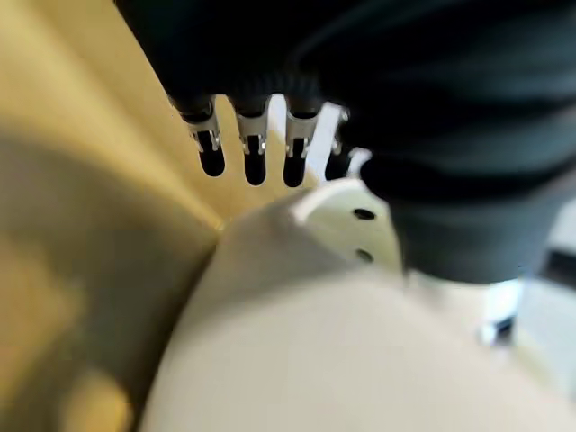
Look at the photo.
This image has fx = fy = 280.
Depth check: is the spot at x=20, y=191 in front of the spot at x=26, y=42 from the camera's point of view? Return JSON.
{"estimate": true}
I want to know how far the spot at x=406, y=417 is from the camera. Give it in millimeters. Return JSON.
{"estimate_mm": 65}
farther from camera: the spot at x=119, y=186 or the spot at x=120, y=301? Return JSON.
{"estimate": "spot at x=119, y=186"}
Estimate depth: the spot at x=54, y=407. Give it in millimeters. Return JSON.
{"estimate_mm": 60}
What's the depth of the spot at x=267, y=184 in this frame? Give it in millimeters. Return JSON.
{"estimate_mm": 196}
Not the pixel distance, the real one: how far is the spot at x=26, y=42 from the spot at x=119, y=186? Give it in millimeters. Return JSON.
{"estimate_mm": 96}
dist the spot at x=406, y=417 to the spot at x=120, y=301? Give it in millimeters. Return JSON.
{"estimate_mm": 91}
